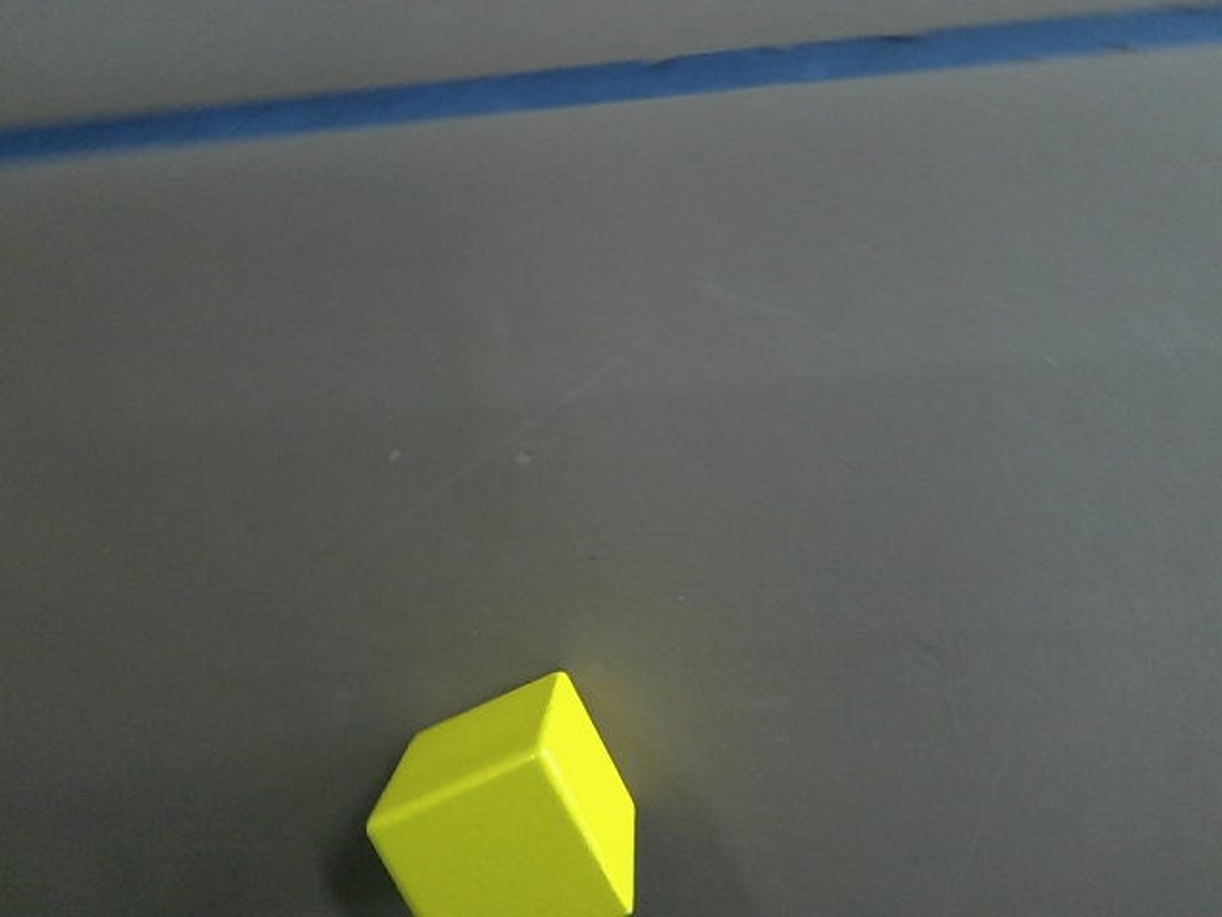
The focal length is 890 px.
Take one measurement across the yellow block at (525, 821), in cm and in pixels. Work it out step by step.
Physical size ≈ 6.4 cm
Opposite edges: (395, 880), (620, 779)
Size in the image = √((620 − 395)² + (880 − 779)²) = 247 px
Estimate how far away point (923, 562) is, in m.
0.24
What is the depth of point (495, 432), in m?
0.24
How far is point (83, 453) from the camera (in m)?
0.24
